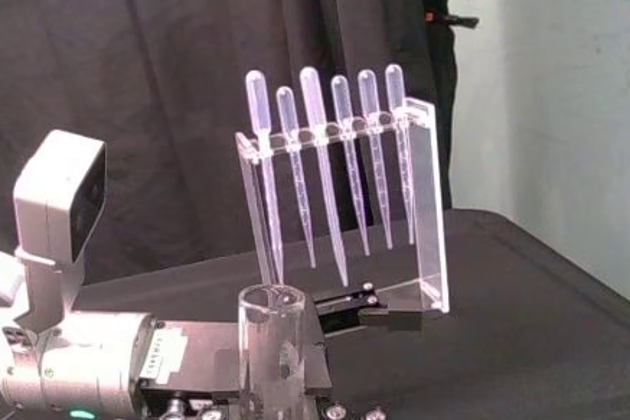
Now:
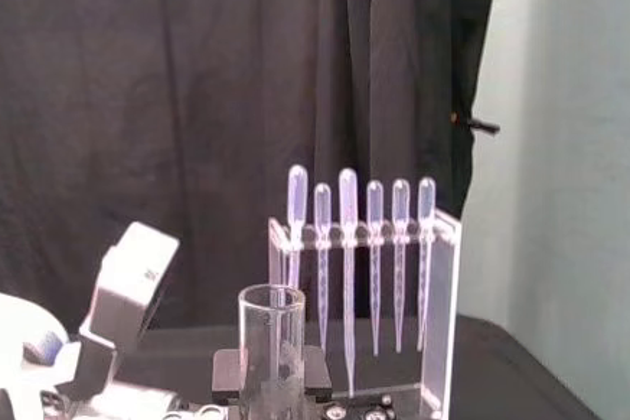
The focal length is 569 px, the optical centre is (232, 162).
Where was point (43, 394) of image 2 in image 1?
[6, 331]
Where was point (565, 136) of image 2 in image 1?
[546, 16]
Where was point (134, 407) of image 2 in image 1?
[105, 332]
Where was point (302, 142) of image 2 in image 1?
[277, 65]
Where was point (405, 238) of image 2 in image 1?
[378, 129]
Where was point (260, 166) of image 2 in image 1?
[241, 99]
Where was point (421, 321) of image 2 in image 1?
[409, 214]
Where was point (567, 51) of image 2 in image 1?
out of view
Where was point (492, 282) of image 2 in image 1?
[492, 180]
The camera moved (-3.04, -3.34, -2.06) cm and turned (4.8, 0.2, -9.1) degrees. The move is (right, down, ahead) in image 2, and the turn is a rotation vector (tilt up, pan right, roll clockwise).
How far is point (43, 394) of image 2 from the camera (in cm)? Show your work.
In image 1: (6, 331)
Lens distortion: small
With the camera's turn undone = (6, 331) rotated by (-4.8, -0.2, 9.1) degrees = (-31, 345)
Shift in x = -31 - 43 = -74 px
Pixels from centre = -31 - 232 = -263 px
Depth = (focal length · move right - pixels from centre · move ahead) / shift = (569 · (-3.04) - (-263) · (-2.06)) / (-74) = (-1729.76 - 541.78) / (-74) = -2271.54 / (-74) = 30.7 cm
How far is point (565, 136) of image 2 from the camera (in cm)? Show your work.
In image 1: (546, 16)
Lens distortion: small
With the camera's turn undone = (546, 16) rotated by (-4.8, -0.2, 9.1) degrees = (554, 116)
Shift in y = 116 - 136 = -20 px
Pixels from centre = 116 - 162 = -46 px
Depth = (focal length · move down - pixels from centre · move ahead) / shift = (569 · (-3.34) - (-46) · (-2.06)) / (-20) = (-1900.46 - 94.76) / (-20) = -1995.22 / (-20) = 99.8 cm
